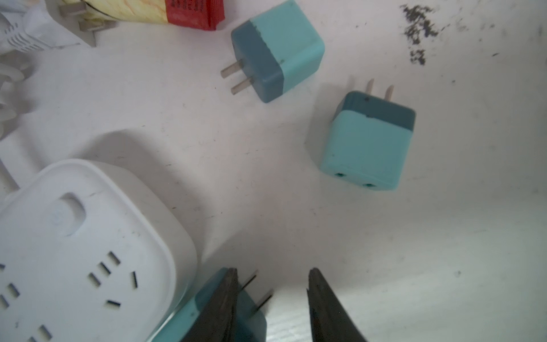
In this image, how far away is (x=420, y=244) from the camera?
4.83 inches

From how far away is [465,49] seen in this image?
141mm

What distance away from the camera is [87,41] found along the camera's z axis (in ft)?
0.443

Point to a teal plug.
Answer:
(251,313)

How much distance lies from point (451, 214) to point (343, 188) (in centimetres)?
7.1

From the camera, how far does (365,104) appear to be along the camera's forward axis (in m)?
0.108

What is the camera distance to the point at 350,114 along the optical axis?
4.21 inches

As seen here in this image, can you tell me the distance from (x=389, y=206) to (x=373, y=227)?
0.056 feet

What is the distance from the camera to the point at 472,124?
0.437 ft

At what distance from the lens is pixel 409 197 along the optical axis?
0.416ft

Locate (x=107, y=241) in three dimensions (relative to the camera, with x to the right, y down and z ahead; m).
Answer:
(-0.082, 0.034, 0.094)

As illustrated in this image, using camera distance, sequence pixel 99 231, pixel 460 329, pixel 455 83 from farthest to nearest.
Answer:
pixel 455 83
pixel 460 329
pixel 99 231

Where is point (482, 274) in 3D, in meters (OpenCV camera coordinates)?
(0.132, 0.063, 0.120)

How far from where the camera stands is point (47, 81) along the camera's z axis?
0.137 meters

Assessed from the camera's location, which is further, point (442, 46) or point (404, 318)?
point (442, 46)

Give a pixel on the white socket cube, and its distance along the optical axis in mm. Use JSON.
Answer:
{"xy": [83, 251], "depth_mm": 94}

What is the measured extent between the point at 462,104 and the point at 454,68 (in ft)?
0.084

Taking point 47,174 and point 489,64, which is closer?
point 47,174

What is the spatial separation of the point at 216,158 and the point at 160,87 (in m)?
0.064
